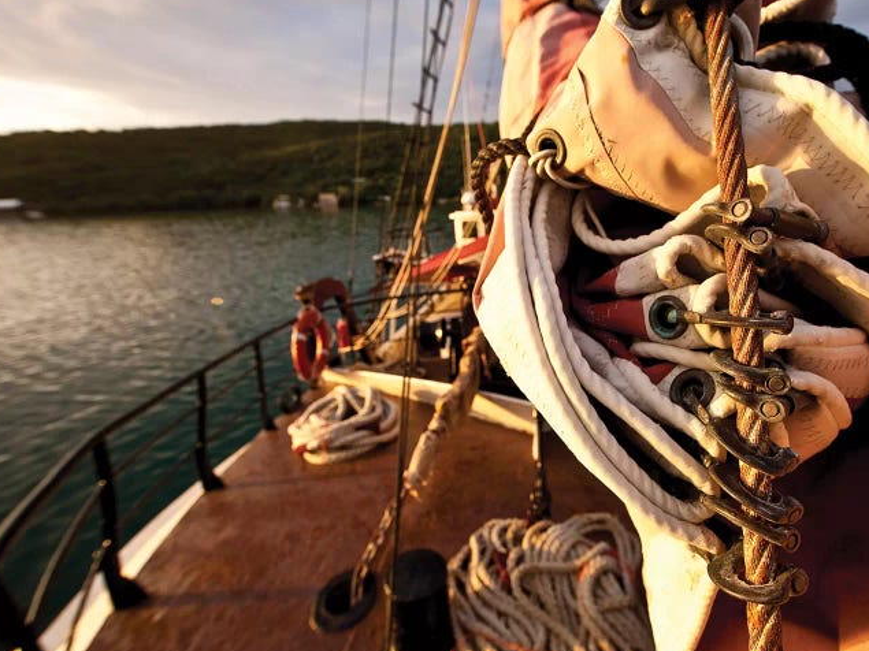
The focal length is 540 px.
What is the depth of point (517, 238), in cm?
108.0
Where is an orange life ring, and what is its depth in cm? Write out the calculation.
Position in the image: (303, 343)
Opposite edges: (309, 382), (311, 304)
Size in the image = sqrt((311 - 309)^2 + (382 - 304)^2) = 78 px
Real size: about 65.9 cm
Distance from the camera = focal length * real size / size in the image = 540 * 65.9 / 78 = 456.2 cm
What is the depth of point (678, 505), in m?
0.956
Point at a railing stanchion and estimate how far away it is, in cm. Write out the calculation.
Position in the image: (110, 534)
Opposite edges: (99, 439), (125, 607)
Size in the image = sqrt((125 - 99)^2 + (607 - 439)^2) = 170 px
Real size: about 68.6 cm
Distance from the camera = focal length * real size / size in the image = 540 * 68.6 / 170 = 217.9 cm
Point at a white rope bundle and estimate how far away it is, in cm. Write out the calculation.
Position in the image: (344, 426)
Opposite edges: (292, 442), (396, 409)
Size in the image = sqrt((396 - 292)^2 + (442 - 409)^2) = 109 px
Real size: about 68.2 cm
Distance from the camera = focal length * real size / size in the image = 540 * 68.2 / 109 = 337.9 cm
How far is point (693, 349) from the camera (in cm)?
98.0
